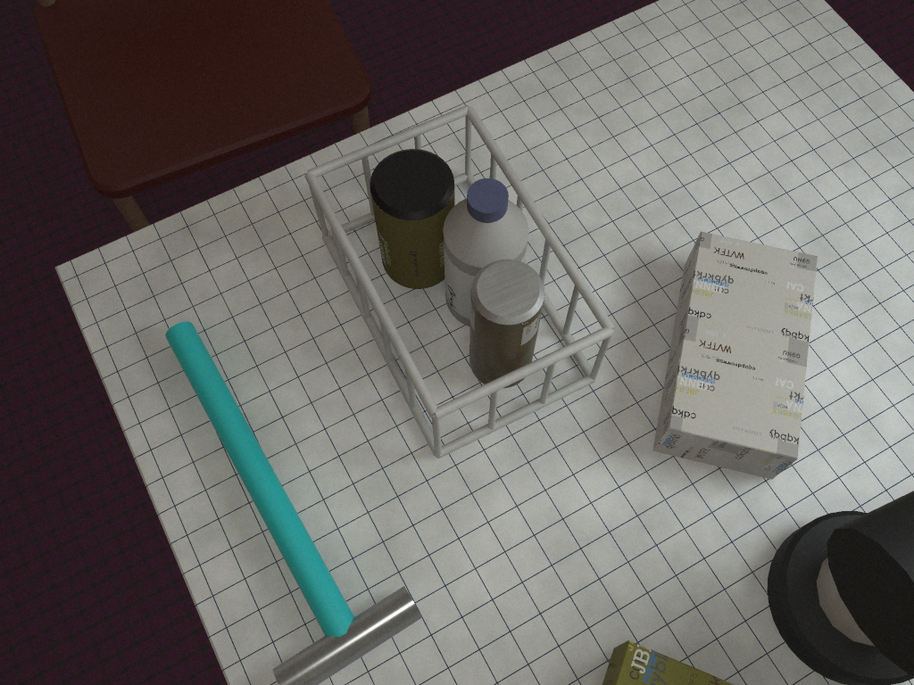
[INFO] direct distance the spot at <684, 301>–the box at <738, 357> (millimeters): 73
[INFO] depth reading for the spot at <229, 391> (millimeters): 716
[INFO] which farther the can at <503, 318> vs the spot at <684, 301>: spot at <684, 301>
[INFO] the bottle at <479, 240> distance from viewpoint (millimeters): 641
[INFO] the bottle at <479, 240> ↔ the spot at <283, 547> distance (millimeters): 275
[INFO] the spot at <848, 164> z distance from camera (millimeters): 822
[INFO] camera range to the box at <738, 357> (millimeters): 677
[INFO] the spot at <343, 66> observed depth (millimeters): 1328
